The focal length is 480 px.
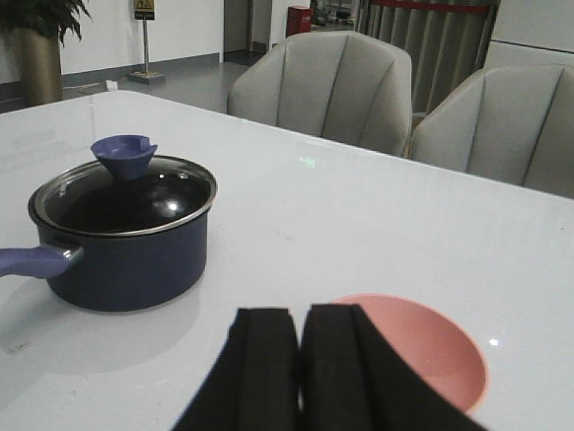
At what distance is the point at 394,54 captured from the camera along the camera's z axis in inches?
46.22

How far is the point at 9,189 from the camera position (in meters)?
0.669

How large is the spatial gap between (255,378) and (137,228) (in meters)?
0.369

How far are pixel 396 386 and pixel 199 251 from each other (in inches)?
16.77

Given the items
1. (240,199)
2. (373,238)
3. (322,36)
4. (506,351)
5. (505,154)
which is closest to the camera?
(506,351)

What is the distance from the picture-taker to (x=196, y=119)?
1021mm

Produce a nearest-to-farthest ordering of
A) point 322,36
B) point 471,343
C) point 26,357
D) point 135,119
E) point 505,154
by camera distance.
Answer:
point 471,343, point 26,357, point 135,119, point 505,154, point 322,36

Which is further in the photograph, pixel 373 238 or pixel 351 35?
pixel 351 35

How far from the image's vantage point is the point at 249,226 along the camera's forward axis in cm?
63.2

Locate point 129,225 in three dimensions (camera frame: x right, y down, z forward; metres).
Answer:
(-0.140, 0.009, 0.434)

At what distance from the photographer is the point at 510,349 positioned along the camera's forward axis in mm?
460

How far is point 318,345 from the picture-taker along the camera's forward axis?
97 mm

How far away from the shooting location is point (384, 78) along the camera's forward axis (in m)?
1.159

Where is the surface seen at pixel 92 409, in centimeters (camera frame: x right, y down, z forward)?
(-14.4, 14.3, 36.3)

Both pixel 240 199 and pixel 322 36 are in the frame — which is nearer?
pixel 240 199

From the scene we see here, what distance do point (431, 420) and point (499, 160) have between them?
112.6 centimetres

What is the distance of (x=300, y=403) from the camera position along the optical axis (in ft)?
0.305

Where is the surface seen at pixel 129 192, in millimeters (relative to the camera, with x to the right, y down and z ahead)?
(-153, -22, 473)

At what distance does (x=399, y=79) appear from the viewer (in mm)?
1133

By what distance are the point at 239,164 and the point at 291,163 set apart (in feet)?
0.302

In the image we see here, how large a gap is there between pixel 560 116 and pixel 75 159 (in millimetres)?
960

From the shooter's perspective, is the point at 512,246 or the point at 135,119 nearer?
the point at 512,246

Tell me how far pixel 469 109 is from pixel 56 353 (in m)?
0.964
